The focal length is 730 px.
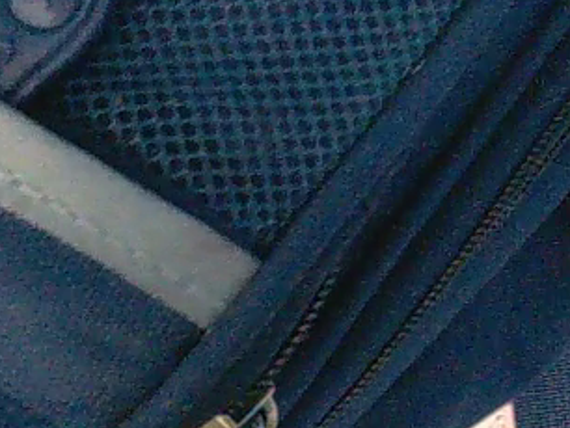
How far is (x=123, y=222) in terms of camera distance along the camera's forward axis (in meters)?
0.089

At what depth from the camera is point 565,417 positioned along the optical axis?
0.197 meters

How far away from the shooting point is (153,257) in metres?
0.090

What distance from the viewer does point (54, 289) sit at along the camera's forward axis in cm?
9.1

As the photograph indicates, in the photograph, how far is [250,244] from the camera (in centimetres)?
9.2

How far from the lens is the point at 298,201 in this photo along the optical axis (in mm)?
93

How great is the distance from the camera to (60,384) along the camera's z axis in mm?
93

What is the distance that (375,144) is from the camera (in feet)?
0.308

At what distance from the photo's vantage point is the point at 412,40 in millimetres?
95
